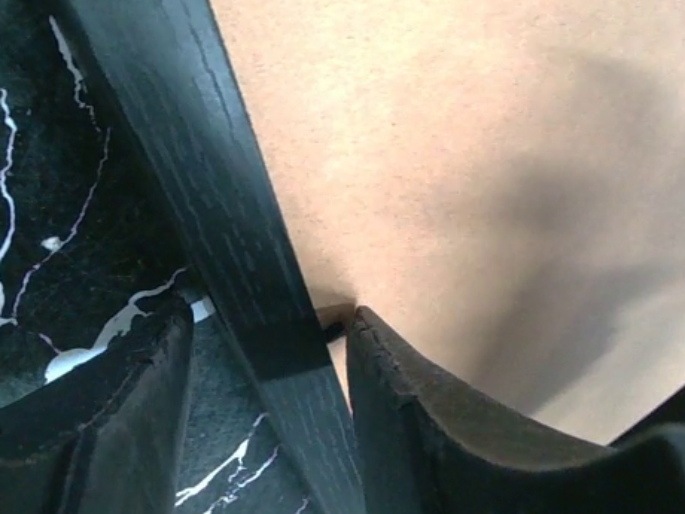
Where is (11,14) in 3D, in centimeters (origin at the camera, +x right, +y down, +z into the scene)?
(-5.1, -3.8, 9.4)

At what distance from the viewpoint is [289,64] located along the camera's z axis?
11.8 centimetres

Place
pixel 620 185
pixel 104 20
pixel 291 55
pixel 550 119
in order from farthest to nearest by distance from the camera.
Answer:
pixel 620 185 > pixel 550 119 > pixel 291 55 > pixel 104 20

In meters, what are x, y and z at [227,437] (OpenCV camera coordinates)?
(-0.034, 0.052, 0.186)

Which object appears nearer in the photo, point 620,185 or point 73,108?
point 73,108

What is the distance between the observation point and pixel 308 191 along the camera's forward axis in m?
0.137

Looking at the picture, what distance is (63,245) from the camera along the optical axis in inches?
4.77

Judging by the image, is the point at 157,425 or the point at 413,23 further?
the point at 413,23

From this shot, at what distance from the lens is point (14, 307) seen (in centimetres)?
12.3

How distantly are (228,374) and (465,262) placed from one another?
0.070m

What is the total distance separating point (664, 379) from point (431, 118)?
0.785ft

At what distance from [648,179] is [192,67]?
0.502ft

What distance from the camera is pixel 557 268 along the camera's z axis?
0.205 metres

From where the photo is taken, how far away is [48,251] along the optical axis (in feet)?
0.395

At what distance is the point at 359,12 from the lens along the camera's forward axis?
0.118 m

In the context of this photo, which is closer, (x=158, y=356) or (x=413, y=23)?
(x=158, y=356)

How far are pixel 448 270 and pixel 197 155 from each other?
87 millimetres

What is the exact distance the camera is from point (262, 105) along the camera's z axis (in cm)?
12.0

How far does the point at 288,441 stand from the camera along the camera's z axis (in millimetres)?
180

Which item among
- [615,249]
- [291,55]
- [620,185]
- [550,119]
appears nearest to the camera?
[291,55]

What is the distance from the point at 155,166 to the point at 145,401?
4.1cm

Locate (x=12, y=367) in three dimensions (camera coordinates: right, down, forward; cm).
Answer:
(-7.0, 2.3, 13.1)

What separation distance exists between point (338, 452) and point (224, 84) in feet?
0.403
